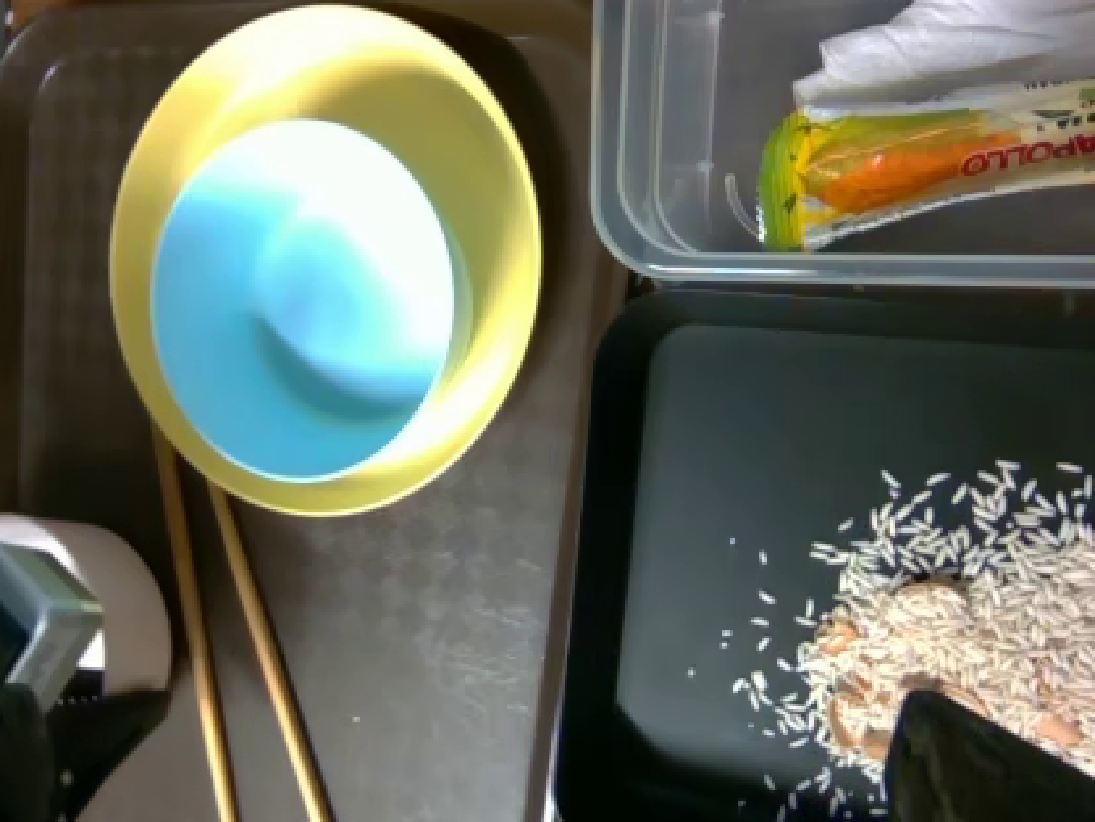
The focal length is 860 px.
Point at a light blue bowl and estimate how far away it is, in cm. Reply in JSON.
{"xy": [303, 295], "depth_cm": 33.6}
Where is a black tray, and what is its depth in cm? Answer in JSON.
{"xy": [770, 397], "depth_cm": 27.5}
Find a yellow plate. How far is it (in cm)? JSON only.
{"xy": [326, 61], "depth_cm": 31.5}
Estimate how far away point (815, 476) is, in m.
0.273
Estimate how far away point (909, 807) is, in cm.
9.1
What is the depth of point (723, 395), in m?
0.281
